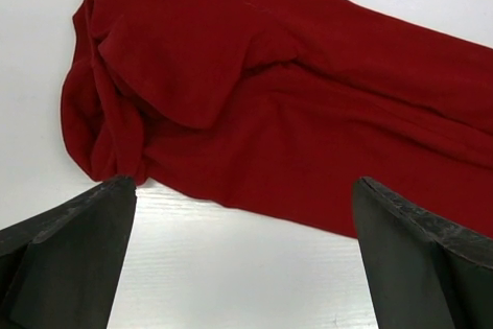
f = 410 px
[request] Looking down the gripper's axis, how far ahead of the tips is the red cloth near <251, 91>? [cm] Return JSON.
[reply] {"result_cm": 20.0}
